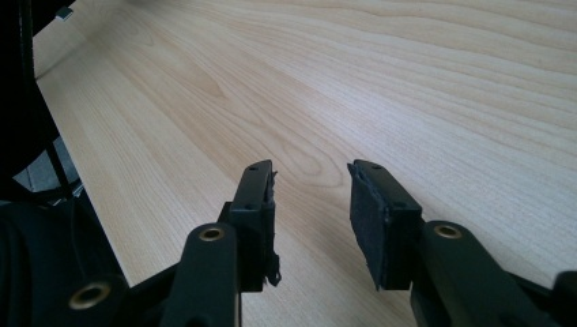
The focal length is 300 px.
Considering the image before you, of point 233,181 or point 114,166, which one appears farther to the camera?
point 114,166

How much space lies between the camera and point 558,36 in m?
0.143

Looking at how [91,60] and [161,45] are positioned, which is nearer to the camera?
[161,45]

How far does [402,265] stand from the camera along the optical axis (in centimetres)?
7.4

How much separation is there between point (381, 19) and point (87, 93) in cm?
28.7

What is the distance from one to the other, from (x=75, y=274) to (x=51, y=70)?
29.0 cm

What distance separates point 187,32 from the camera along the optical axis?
11.20 inches

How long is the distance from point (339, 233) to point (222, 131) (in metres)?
0.105

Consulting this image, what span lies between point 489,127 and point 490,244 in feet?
0.178

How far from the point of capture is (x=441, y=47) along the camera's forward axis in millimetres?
165

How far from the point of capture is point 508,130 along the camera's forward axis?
130 mm

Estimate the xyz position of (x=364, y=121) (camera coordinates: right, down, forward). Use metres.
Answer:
(0.041, -0.023, 0.159)

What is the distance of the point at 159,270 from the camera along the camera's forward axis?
0.524 feet

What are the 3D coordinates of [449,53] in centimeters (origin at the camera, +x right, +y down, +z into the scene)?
(8.9, -6.1, 16.1)

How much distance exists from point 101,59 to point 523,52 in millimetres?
379

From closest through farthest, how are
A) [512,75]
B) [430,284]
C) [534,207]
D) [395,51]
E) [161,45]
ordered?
1. [430,284]
2. [534,207]
3. [512,75]
4. [395,51]
5. [161,45]

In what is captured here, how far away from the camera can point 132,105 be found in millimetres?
255

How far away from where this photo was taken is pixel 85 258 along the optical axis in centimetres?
23.2

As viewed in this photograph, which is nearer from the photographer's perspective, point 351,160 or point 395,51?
point 351,160

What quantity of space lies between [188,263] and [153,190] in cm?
14.9

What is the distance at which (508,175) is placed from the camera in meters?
0.121

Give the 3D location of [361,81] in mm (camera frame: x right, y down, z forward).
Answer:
(44, -49, 174)

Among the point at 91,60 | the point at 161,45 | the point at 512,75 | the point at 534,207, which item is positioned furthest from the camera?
the point at 91,60
